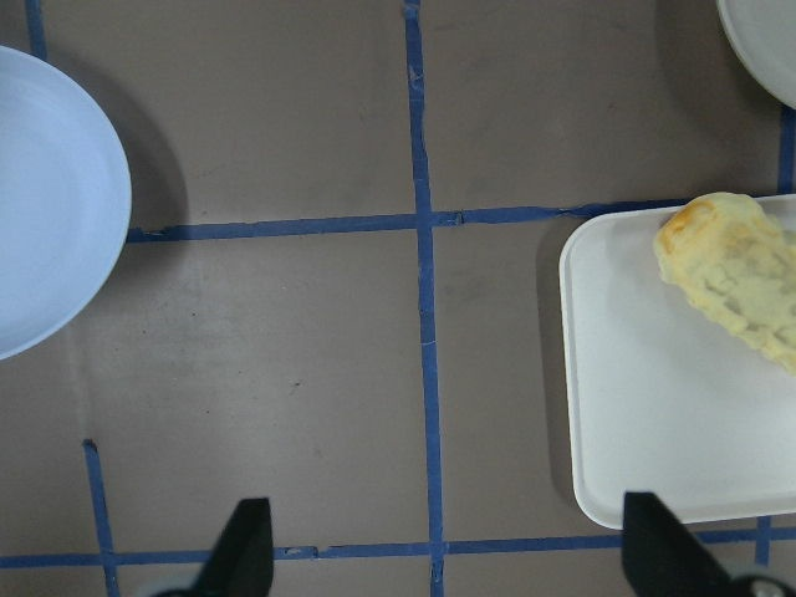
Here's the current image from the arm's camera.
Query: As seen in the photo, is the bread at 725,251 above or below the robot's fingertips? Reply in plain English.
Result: In the photo, the bread at 725,251 is above the robot's fingertips.
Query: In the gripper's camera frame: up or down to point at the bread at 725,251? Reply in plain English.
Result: Up.
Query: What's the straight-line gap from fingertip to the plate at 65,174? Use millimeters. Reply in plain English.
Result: I estimate 357 mm.
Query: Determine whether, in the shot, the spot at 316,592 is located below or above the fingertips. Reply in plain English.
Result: The spot at 316,592 appears below the fingertips in the shot.
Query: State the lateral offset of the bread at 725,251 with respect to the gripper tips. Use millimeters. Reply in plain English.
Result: About 179 mm to the right, I think.
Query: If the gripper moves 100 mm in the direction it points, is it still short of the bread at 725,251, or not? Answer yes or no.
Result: Yes.
